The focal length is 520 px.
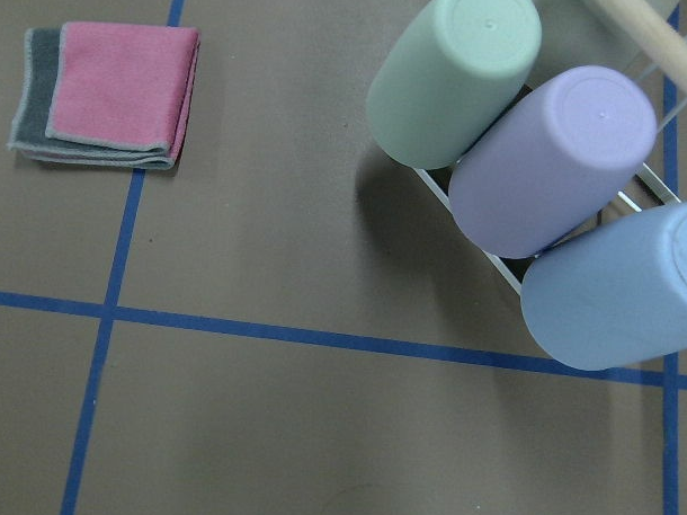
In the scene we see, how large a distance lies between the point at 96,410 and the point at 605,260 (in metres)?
0.342

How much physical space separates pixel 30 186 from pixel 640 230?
417 mm

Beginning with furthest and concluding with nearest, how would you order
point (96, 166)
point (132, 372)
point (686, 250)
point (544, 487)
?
point (96, 166)
point (132, 372)
point (544, 487)
point (686, 250)

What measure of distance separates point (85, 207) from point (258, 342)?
17.2cm

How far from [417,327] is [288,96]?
0.206 m

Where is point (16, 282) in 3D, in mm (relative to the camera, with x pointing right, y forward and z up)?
(-248, 389, -19)

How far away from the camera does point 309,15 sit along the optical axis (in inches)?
16.80

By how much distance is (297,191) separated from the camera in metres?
0.397

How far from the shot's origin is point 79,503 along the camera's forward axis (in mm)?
357

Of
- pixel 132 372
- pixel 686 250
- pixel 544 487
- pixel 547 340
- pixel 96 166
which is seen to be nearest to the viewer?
pixel 686 250

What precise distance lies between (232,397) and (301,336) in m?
0.064

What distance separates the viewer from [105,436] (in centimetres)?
36.5

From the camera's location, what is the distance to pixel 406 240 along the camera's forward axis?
387 millimetres

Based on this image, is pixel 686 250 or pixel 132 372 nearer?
pixel 686 250

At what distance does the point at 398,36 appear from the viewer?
1.380ft

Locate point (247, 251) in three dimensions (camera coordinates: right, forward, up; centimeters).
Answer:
(-7.2, 38.9, 0.4)

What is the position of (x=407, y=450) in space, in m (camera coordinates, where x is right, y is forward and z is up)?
(0.044, 0.357, -0.132)

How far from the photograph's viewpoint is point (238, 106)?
1.353ft

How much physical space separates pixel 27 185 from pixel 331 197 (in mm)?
240

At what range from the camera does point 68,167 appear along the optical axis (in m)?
0.407

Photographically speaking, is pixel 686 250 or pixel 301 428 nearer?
pixel 686 250

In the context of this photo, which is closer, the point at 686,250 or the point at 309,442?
the point at 686,250

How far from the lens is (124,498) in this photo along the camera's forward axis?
356mm
